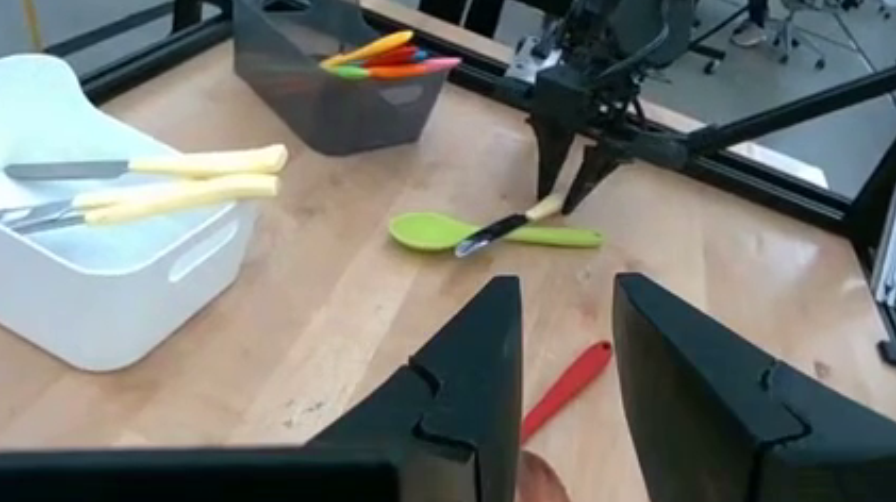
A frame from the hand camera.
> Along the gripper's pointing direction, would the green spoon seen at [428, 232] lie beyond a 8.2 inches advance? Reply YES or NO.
YES.
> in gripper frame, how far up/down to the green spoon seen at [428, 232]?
Down: 6.7 inches.
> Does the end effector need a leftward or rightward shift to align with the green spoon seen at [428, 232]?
Left.
